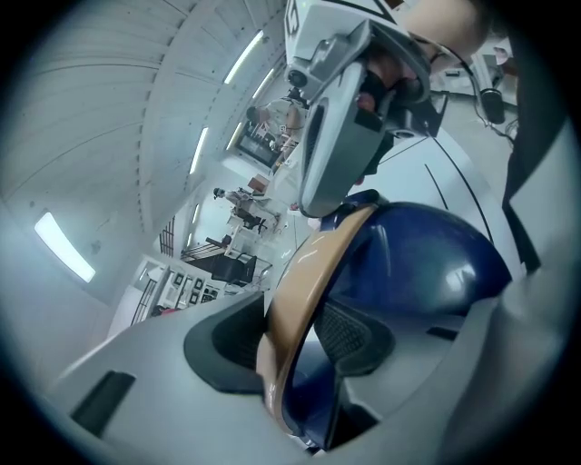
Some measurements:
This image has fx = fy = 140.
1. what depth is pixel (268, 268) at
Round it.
2.67 metres
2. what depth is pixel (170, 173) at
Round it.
2.50 metres
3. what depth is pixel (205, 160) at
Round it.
4.10 metres
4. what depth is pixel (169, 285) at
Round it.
5.29 metres
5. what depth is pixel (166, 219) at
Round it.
3.02 metres
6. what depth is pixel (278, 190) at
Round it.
1.51 metres
